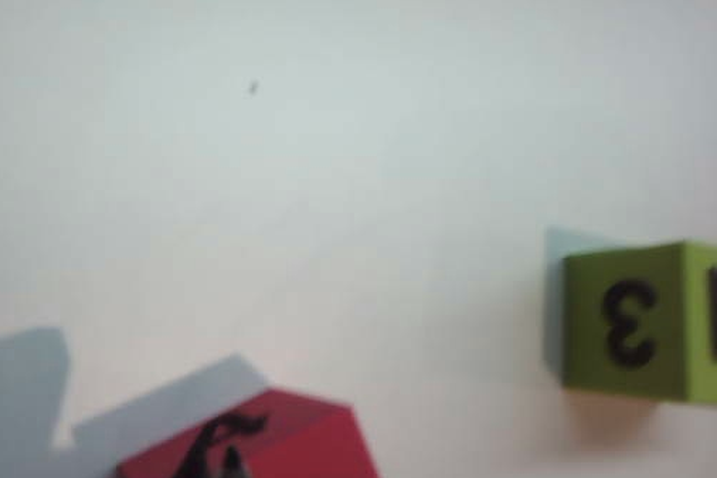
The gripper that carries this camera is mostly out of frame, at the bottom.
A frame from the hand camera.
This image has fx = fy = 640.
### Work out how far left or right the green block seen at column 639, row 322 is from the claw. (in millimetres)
128 mm to the right.

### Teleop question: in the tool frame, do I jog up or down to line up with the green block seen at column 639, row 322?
Down.

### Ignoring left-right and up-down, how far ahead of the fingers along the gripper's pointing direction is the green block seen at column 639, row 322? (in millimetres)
105 mm.

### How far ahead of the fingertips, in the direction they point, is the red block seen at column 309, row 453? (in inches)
1.4 in.

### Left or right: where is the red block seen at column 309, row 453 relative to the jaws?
Right.

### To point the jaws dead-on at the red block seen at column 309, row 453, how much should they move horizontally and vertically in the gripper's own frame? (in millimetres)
16 mm to the right / 36 mm down.

